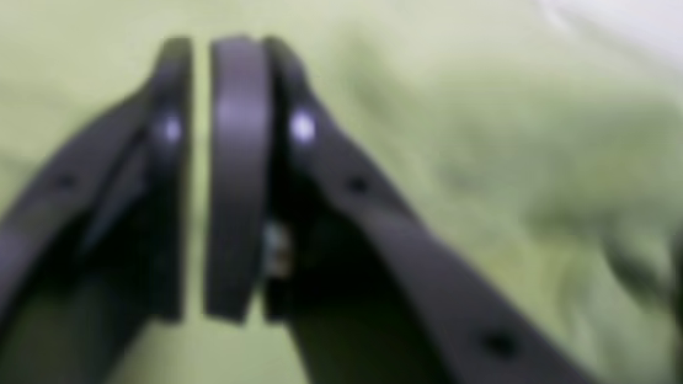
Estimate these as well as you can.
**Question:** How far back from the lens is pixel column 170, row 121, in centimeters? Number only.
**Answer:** 9.6

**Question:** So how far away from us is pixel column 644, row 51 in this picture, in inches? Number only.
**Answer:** 12.2

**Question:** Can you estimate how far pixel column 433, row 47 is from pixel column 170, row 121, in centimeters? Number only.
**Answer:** 15.7

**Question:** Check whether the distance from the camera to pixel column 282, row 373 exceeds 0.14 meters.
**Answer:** Yes

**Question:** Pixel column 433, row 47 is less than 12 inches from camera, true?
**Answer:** Yes

